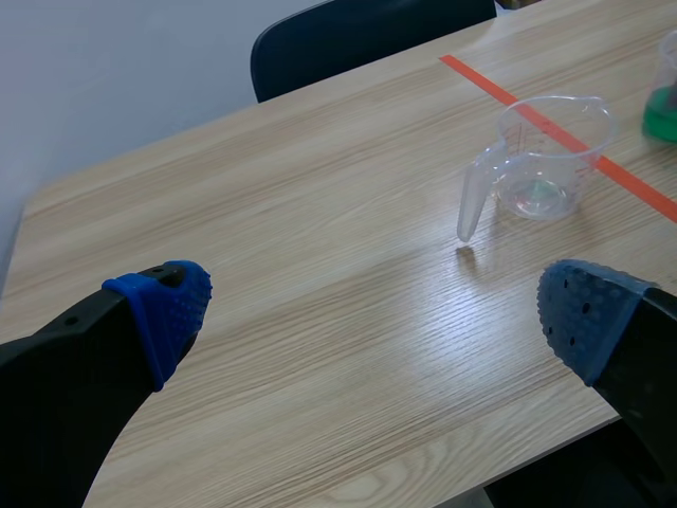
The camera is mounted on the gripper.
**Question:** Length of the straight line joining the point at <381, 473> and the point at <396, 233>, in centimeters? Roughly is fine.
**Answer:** Around 22 centimeters

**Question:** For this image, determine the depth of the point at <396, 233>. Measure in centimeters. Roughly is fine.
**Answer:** Around 42 centimeters

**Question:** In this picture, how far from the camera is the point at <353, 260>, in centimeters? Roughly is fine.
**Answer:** Around 41 centimeters

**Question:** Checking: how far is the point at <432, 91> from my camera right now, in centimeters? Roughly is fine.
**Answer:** Around 58 centimeters

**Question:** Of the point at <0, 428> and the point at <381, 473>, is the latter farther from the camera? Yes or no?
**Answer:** Yes

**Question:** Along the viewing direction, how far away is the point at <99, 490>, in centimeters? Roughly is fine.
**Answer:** Around 31 centimeters

